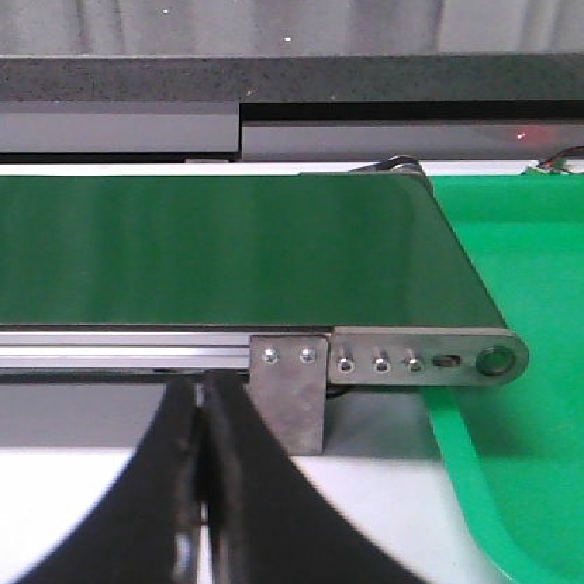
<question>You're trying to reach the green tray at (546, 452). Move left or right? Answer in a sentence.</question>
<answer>For alignment with the green tray at (546, 452), the direction of travel is right.</answer>
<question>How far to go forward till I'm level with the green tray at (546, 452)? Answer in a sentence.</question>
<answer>Along the gripper's pointing direction, the green tray at (546, 452) lies ahead of the fingertips by 16.6 centimetres.</answer>
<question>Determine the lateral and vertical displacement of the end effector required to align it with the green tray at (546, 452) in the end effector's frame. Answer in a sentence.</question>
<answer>The alignment correction needed for the green tray at (546, 452) in the tool frame is 15.4 centimetres to the right and 13.1 centimetres down.</answer>
